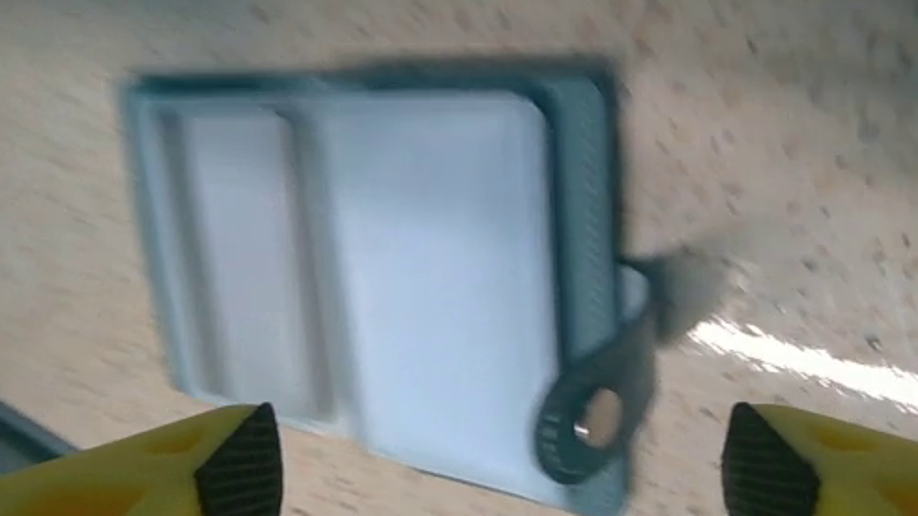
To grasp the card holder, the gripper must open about 4.0 inches.
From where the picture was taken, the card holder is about 6.9 inches away.
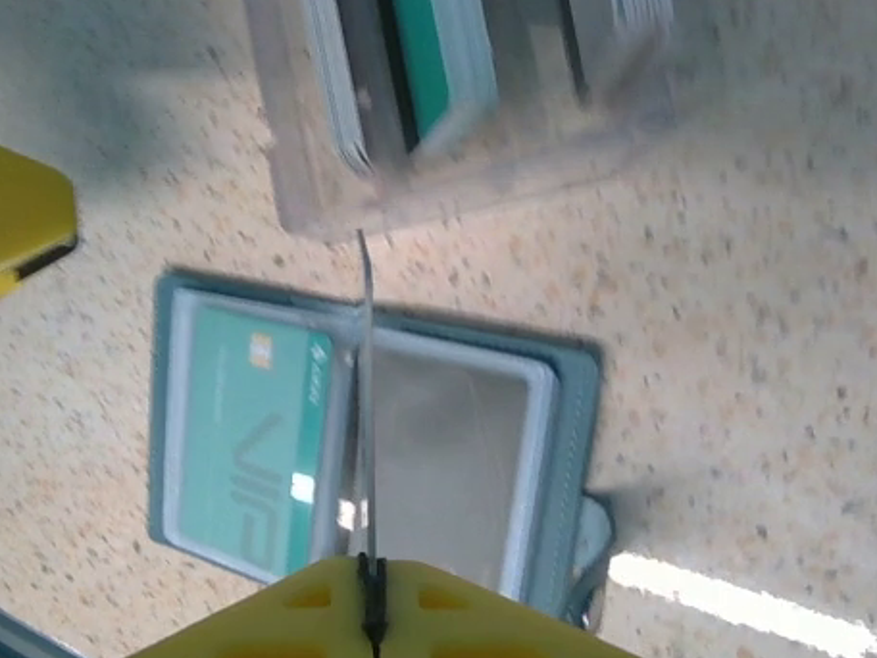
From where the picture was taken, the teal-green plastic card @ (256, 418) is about 9.9 inches away.
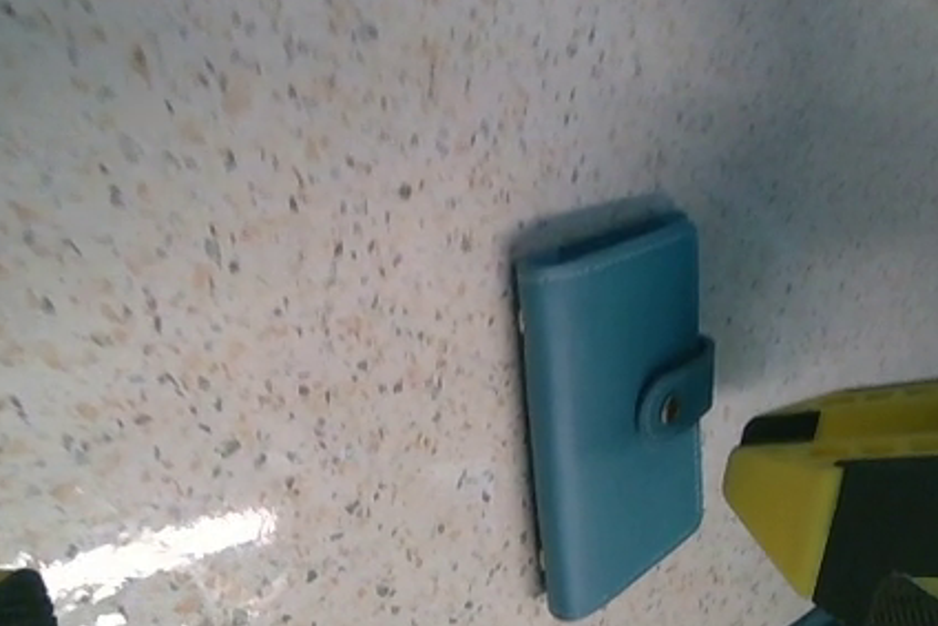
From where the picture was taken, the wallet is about 9.4 inches away.
